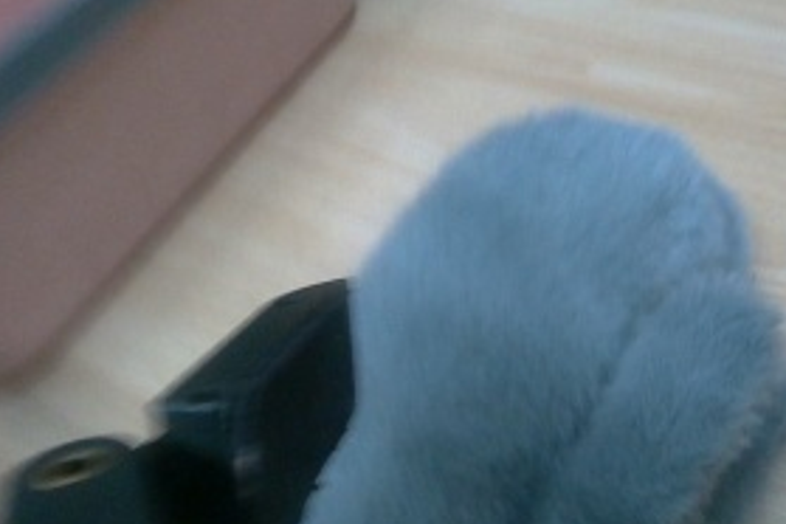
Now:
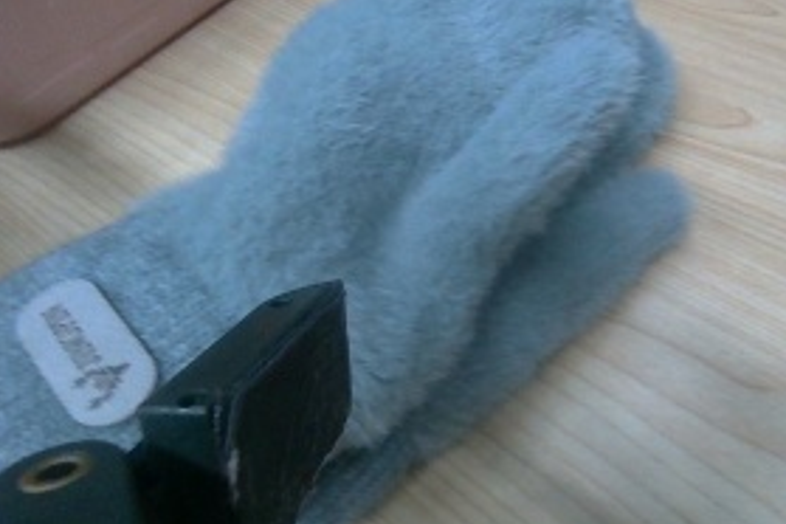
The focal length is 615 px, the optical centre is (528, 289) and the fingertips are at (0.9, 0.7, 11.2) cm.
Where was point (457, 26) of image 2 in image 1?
[541, 263]
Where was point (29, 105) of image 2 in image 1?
[20, 343]
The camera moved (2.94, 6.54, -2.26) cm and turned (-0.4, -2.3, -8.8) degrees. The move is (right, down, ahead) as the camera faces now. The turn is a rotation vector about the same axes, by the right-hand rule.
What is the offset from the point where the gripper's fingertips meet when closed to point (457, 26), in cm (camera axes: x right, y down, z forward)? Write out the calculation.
Same point in image 1: (541, 263)
Lens distortion: small
Without the rotation = (541, 263) rotated by (0.4, 2.3, 8.8) degrees = (570, 263)
Disparity in y = 263 - 26 = 237 px
Pixels from centre = 263 - 289 = -26 px
Depth = (focal length · move down - pixels from centre · move ahead) / disparity = (615 · 6.54 - (-26) · (-2.26)) / 237 = (4022.1 - 58.76) / 237 = 3963.34 / 237 = 16.7 cm
Right of the camera = (x - centre x) · depth / focal length = (457 - 528) · 16.7 / 615 = -1.9 cm
Down from the camera = (y - centre y) · depth / focal length = (26 - 289) · 16.7 / 615 = -7.1 cm
Offset = (right, down, depth) - fingertips = (-1.9, -7.1, 16.7) - (0.9, 0.7, 11.2) = (-2.8, -7.8, 5.5) cm
Would closing now pinch that exact spot? no
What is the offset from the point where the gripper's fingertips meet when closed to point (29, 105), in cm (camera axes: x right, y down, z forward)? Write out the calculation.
Same point in image 1: (20, 343)
Lens distortion: small
Without the rotation = (20, 343) rotated by (0.4, 2.3, 8.8) degrees = (58, 263)
Disparity in y = 263 - 105 = 158 px
Pixels from centre = 263 - 289 = -26 px
Depth = (focal length · move down - pixels from centre · move ahead) / disparity = (615 · 6.54 - (-26) · (-2.26)) / 158 = (4022.1 - 58.76) / 158 = 3963.34 / 158 = 25.1 cm
Right of the camera ≈ -20.6 cm
Down from the camera ≈ -7.6 cm
Offset = (right, down, depth) - fingertips = (-20.6, -7.6, 25.1) - (0.9, 0.7, 11.2) = (-21.5, -8.3, 13.9) cm
Would closing now pinch that exact spot? no
